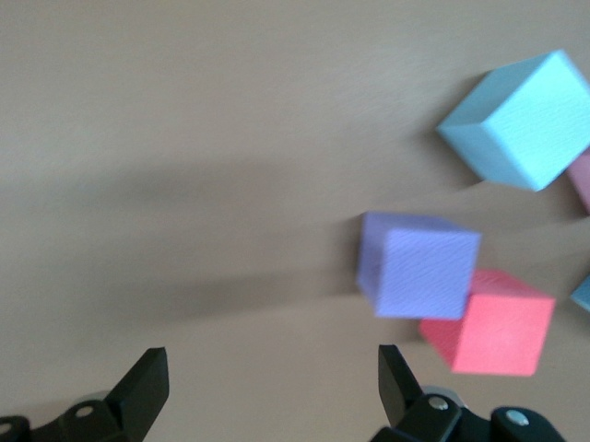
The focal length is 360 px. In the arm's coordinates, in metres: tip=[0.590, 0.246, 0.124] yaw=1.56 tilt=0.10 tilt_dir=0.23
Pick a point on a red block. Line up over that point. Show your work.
Red block: pixel (497, 322)
Spot straight below the gripper: (278, 264)
Error right in the image: about 0.151 m
Error up in the image: about -0.027 m
Image right, in the arm's axes = (cos(yaw), sin(yaw)) = (cos(1.56), sin(1.56)) = (0.011, 1.000)
Image up, in the arm's axes = (-sin(yaw), cos(yaw)) = (-1.000, 0.011)
Move = error right * image right + error up * image up = 0.151 * (0.011, 1.000) + (-0.027) * (-1.000, 0.011) = (0.029, 0.151) m
New position = tip + move = (0.590, 0.246) + (0.029, 0.151) = (0.619, 0.397) m
Distance to move = sqrt(0.029^2 + 0.151^2) = 0.154 m
Lined up already (within 0.02 m)? 0.154 >= 0.02, so no
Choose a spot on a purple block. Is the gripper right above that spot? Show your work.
Purple block: pixel (420, 264)
Spot straight below the gripper: (278, 264)
Error right in the image: about 0.094 m
Error up in the image: about 0.017 m
Image right, in the arm's axes = (cos(yaw), sin(yaw)) = (cos(1.56), sin(1.56)) = (0.011, 1.000)
Image up, in the arm's axes = (-sin(yaw), cos(yaw)) = (-1.000, 0.011)
Move = error right * image right + error up * image up = 0.094 * (0.011, 1.000) + 0.017 * (-1.000, 0.011) = (-0.016, 0.094) m
New position = tip + move = (0.590, 0.246) + (-0.016, 0.094) = (0.574, 0.340) m
Distance to move = sqrt((-0.016)^2 + 0.094^2) = 0.095 m
Lined up (within 0.02 m)? 0.095 >= 0.02, so no
